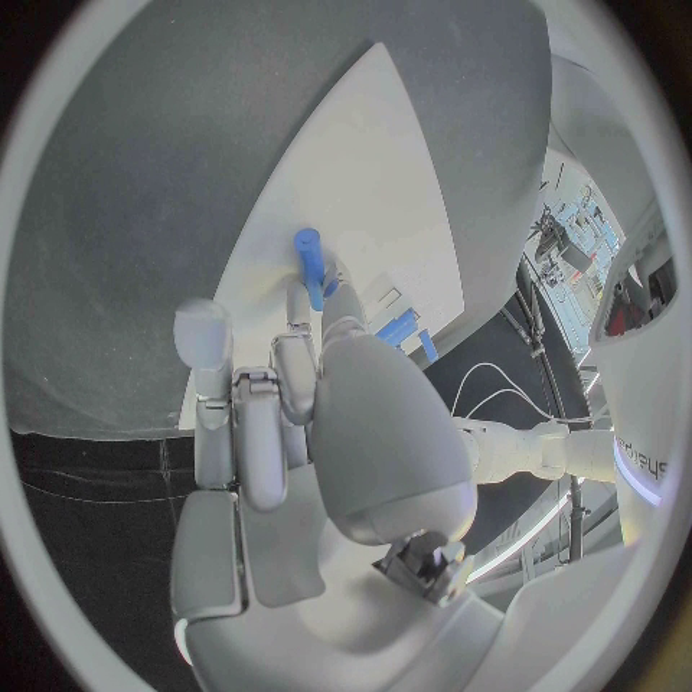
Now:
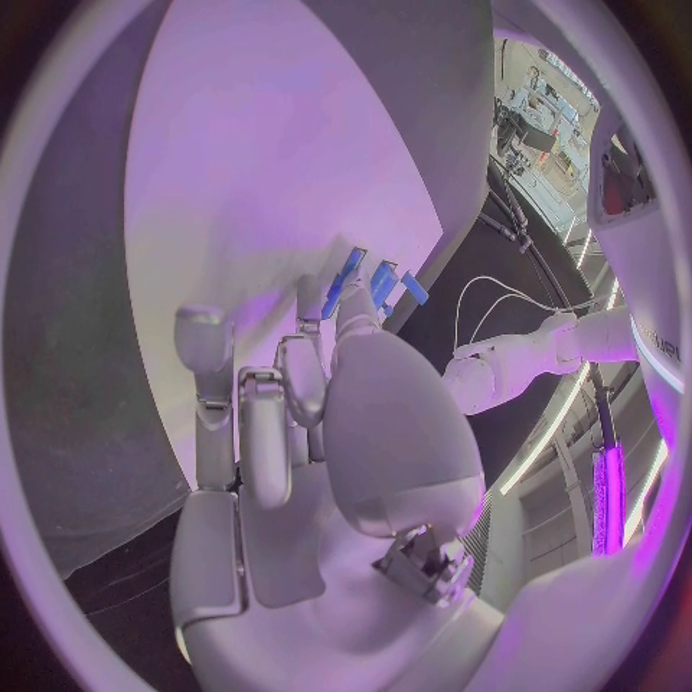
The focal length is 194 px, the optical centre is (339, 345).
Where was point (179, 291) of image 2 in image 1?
[276, 250]
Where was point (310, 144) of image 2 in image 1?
[390, 204]
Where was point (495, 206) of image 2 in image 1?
[518, 306]
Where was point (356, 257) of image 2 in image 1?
[391, 295]
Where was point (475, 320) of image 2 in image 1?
[475, 400]
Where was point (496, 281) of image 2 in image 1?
[502, 373]
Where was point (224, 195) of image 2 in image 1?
[332, 208]
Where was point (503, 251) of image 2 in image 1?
[516, 350]
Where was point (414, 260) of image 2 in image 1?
[434, 322]
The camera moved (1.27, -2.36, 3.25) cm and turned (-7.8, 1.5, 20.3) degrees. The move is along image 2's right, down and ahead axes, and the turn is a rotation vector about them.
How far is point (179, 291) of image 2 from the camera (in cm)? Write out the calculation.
In image 1: (276, 250)
Lens distortion: too large to triangulate
Depth ~ 6.3 cm
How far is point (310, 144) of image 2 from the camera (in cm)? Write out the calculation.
In image 1: (390, 204)
Lens distortion: too large to triangulate
Depth ~ 6.5 cm
